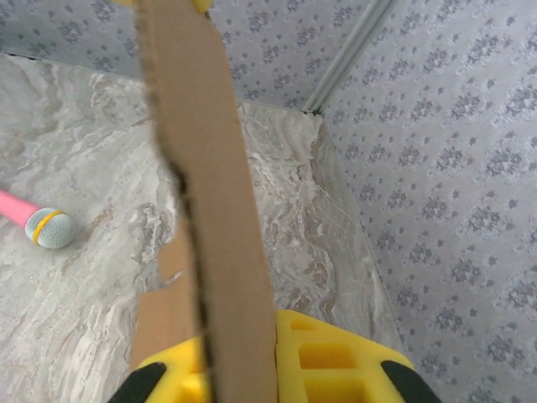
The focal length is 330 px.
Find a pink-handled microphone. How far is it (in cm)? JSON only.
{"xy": [49, 227], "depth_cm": 41.7}
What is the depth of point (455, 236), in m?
0.53
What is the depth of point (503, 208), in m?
0.47
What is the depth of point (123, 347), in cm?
42.0
